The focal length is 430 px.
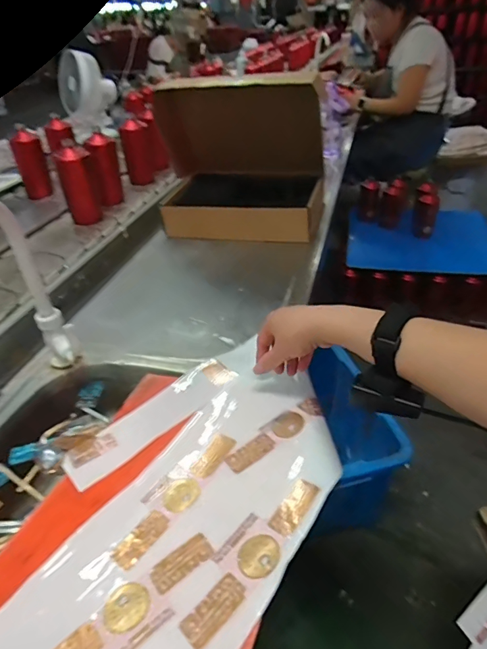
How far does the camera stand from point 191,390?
23.52 inches

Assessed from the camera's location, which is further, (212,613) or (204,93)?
(204,93)

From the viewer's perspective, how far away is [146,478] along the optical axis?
19.51 inches

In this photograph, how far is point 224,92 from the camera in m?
0.93

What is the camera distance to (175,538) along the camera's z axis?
42.8 cm

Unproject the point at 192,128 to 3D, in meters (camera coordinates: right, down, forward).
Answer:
(-0.123, -0.471, 1.039)

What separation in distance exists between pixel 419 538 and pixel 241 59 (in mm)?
2539

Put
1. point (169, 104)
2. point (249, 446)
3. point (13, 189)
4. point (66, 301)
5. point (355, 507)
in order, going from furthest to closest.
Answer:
1. point (13, 189)
2. point (355, 507)
3. point (169, 104)
4. point (66, 301)
5. point (249, 446)

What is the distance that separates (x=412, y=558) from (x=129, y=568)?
2.901 feet

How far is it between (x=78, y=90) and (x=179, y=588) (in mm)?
1928

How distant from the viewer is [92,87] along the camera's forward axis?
177.6 centimetres

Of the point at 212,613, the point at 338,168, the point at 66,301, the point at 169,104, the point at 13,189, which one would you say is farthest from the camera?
the point at 338,168

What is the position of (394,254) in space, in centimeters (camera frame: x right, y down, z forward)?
(61.9, -28.7, 176.8)

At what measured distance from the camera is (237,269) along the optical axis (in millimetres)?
970

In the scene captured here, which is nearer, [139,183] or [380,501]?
[380,501]

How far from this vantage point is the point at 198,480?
0.48m

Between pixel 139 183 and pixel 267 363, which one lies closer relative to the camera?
pixel 267 363

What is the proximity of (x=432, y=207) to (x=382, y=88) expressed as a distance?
716 millimetres

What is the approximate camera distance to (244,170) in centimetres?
110.6

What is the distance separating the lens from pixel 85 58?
5.632 ft

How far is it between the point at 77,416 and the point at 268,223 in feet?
1.86

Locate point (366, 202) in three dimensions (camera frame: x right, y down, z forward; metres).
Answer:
(0.527, -0.524, 1.855)

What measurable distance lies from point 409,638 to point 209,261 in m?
0.90
